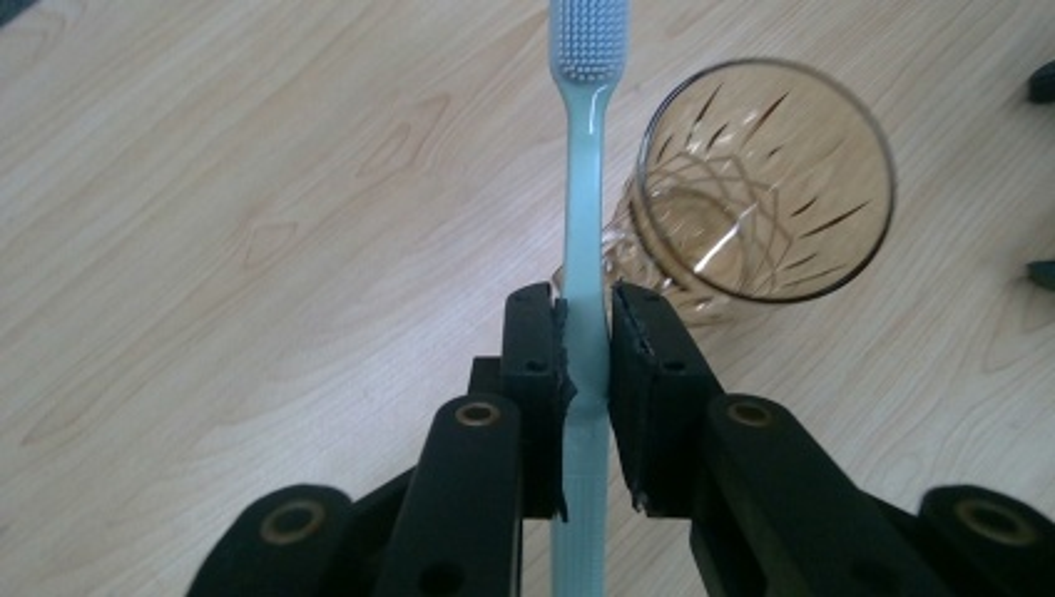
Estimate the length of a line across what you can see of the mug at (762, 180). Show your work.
Physical size ≈ 8.0 cm
Opposite edges: (627, 184), (893, 177)
Size in pixels = √((893 − 627)² + (184 − 177)²) = 266 px
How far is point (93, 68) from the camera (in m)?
0.277
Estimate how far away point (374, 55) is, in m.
0.278
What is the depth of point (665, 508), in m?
0.082
